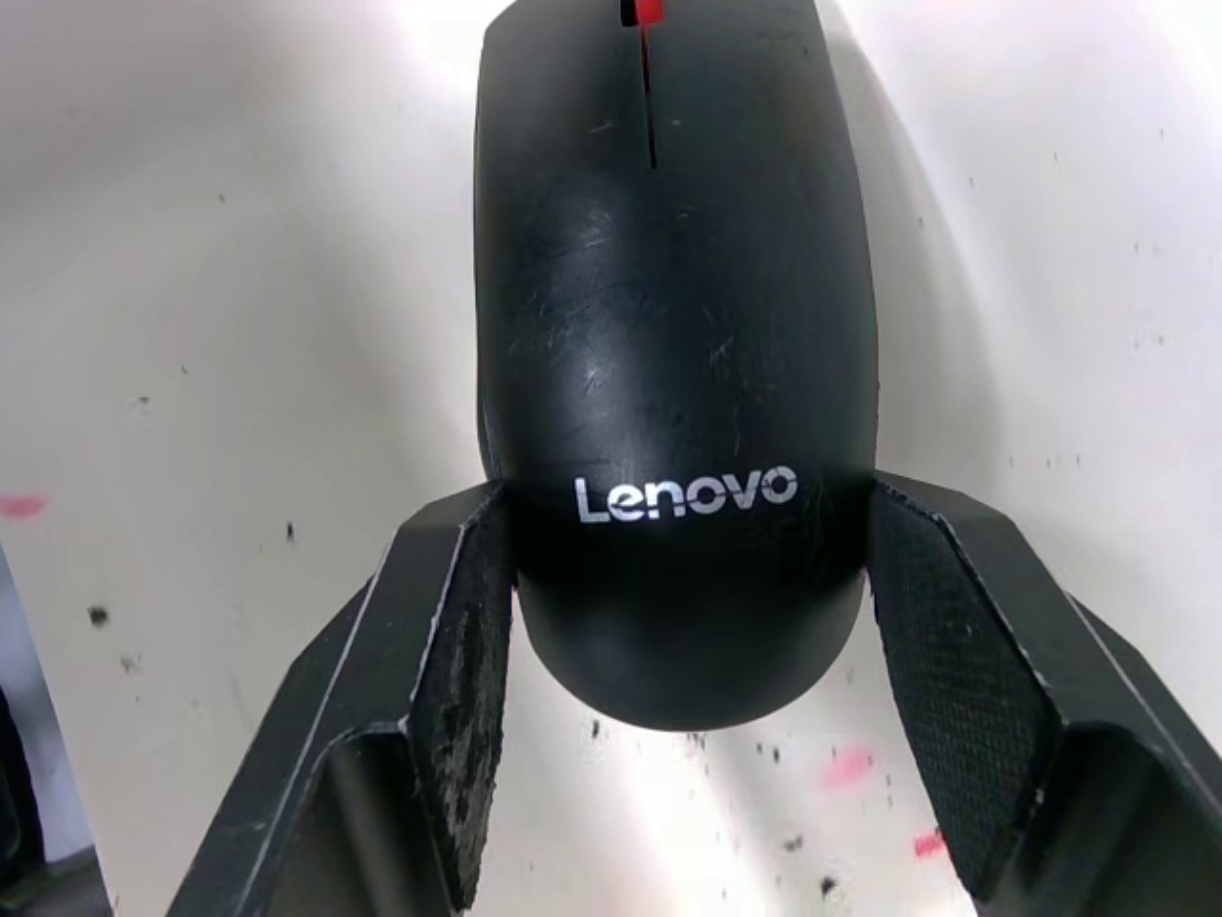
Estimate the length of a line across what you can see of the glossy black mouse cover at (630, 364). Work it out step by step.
Actual size ≈ 5.2 cm
Opposite edges: (480, 364), (875, 364)
Size in pixels = 875 − 480 = 395 px
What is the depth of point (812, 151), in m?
0.101
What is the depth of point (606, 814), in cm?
12.4
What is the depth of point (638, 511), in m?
0.086
